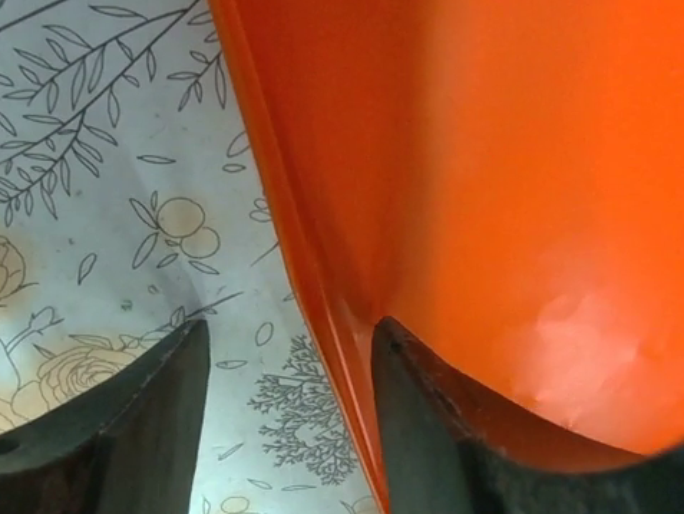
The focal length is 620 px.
So how far away from us is the spot at <280, 2> in this picture in m? Number only.
Answer:
0.112
Depth reading at the spot at <217, 457> in m? Number only.
Answer:
0.171
Which one is deeper in the image, the spot at <122, 229> or the spot at <405, 290>?
Answer:
spot at <405, 290>
